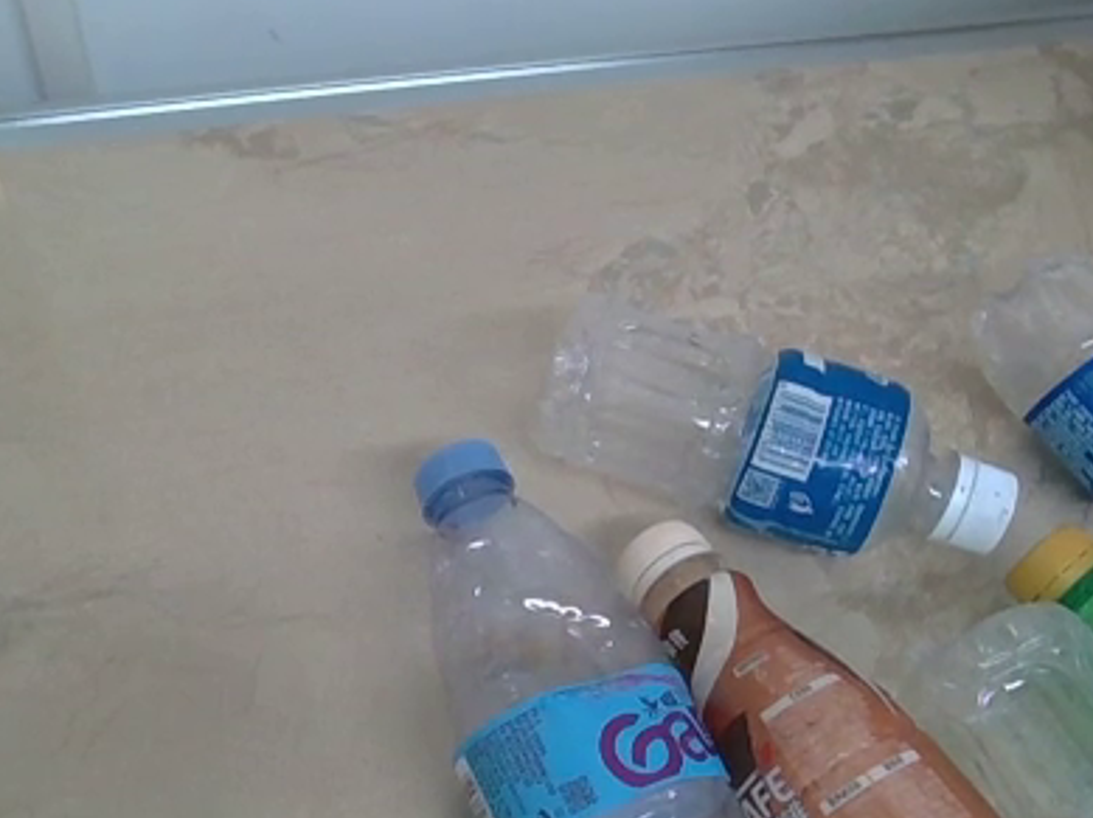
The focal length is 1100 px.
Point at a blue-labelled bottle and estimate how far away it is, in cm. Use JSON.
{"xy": [588, 765], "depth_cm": 29.4}
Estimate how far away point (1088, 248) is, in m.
0.506
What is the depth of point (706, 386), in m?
0.367
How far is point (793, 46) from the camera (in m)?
0.595
